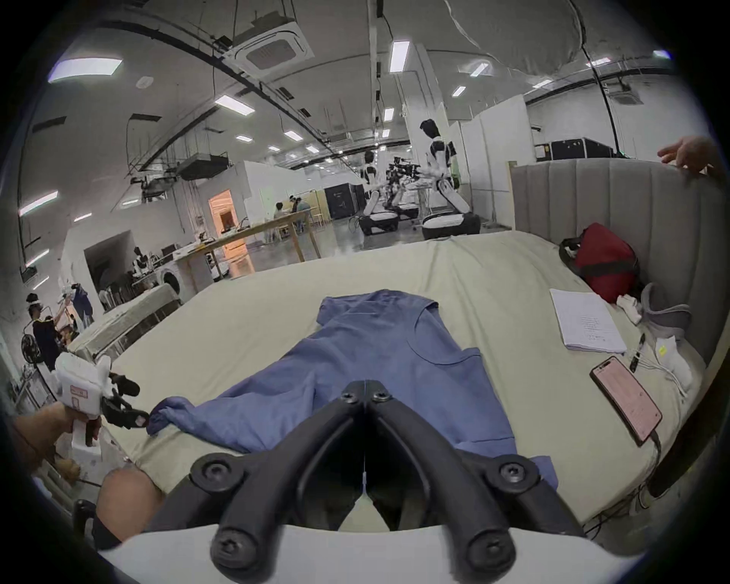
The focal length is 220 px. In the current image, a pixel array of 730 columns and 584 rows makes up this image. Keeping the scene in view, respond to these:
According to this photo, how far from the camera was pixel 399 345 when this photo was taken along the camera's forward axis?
14.97 inches

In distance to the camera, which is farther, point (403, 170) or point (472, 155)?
point (472, 155)

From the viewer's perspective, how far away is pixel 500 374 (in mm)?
267

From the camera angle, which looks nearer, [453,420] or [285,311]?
[453,420]

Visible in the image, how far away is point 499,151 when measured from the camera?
211.7 cm

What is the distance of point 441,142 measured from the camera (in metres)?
1.864

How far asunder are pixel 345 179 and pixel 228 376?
8529mm

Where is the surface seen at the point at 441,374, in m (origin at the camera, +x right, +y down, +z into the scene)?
(0.115, 0.124, 0.297)

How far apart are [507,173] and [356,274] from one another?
96.7 centimetres

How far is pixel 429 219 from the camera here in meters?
2.419

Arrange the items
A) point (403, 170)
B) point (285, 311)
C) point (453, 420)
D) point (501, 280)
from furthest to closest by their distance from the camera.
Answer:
point (403, 170) → point (285, 311) → point (501, 280) → point (453, 420)

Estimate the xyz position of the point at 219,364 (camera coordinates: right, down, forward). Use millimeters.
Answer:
(-355, 177, 431)

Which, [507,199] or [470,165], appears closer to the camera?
[507,199]

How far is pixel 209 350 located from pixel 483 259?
926 millimetres

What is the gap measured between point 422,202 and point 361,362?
446.6cm

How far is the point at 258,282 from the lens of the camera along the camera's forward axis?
1031 millimetres

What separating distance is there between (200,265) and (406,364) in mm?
3140

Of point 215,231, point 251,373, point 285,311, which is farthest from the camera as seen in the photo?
point 215,231

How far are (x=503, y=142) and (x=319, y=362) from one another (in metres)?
3.198

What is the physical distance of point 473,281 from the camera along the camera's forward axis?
54.9 centimetres

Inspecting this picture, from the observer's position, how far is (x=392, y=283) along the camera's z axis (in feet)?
2.153

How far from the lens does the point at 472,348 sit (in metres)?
0.316

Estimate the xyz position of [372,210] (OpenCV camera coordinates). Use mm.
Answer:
(139, -1490, 3774)
